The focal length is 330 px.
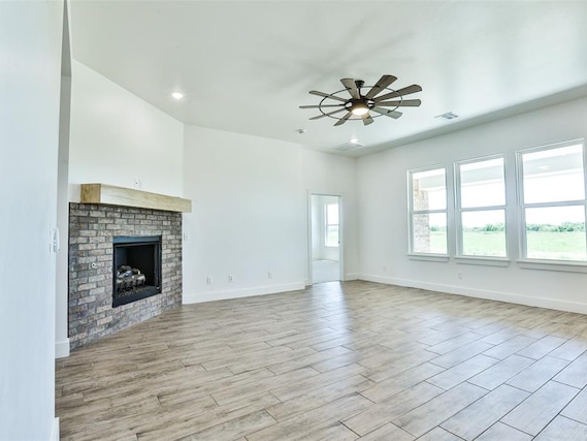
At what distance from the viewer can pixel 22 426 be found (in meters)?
0.92

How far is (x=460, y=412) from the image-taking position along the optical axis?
2187 millimetres

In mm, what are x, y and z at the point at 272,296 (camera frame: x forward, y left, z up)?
(6076, 373, -1401)

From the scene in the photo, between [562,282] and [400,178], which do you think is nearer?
[562,282]

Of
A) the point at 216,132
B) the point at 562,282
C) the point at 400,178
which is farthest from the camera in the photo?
the point at 400,178

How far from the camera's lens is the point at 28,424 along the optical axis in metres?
1.04

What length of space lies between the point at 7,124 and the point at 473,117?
19.7 feet

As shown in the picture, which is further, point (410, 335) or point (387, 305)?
point (387, 305)

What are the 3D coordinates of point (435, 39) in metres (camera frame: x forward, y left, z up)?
(3.17, -1.38, 1.75)

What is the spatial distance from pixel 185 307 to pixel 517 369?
4444mm

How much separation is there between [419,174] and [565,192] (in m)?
2.63

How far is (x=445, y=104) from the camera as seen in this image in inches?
188

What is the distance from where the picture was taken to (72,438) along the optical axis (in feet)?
6.58

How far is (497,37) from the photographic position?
3135 millimetres

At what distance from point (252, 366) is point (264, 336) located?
0.84 m

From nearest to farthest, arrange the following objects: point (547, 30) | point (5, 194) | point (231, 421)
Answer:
point (5, 194)
point (231, 421)
point (547, 30)

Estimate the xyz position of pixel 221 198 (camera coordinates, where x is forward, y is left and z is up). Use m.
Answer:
(5.99, 1.29, 0.39)

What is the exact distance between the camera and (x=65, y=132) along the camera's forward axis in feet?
11.2

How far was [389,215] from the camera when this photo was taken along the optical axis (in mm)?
7449

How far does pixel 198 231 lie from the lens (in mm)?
5728

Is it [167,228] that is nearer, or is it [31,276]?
[31,276]

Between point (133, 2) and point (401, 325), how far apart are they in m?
4.32

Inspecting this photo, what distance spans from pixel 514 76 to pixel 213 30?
3.51m
